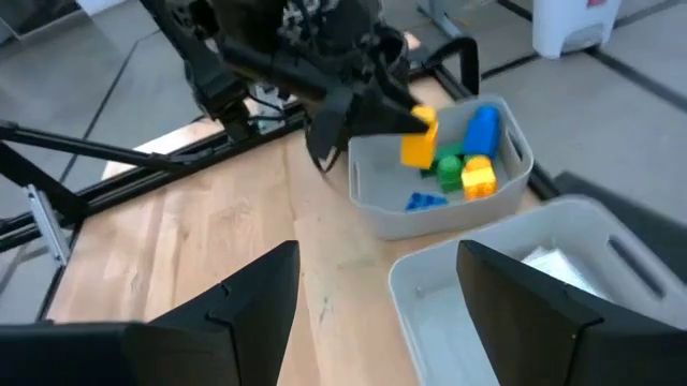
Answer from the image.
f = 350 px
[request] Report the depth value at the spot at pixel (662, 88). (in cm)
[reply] 150.9 centimetres.
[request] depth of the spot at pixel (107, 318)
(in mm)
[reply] 490 millimetres.
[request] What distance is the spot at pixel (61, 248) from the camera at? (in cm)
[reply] 60.2 centimetres.
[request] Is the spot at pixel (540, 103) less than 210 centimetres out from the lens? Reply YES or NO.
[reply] YES.
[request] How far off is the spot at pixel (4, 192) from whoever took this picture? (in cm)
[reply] 227.1 centimetres.
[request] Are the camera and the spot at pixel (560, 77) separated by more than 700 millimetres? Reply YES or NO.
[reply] YES.
